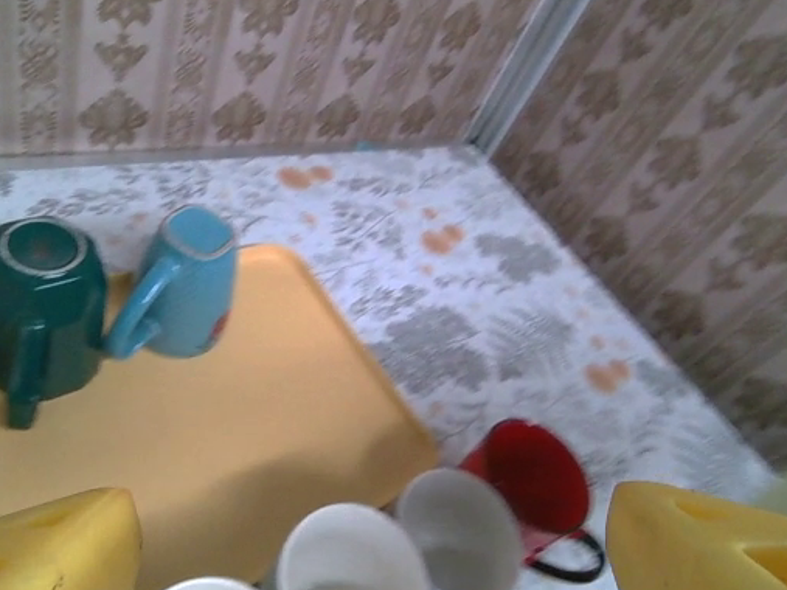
**The green mug at column 41, row 281 is where the tray at column 230, row 441 has to end up. Which way does it move, left or right? Return JSON.**
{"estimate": "left"}

**In this photo, with respect to the green mug at column 41, row 281, does the blue mug at column 176, row 312 appear left or right? Return JSON.**
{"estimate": "right"}

**Assuming the green mug at column 41, row 281 stays put, should the tray at column 230, row 441 be carried down or up in the picture to reach it? Return JSON.**
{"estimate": "up"}

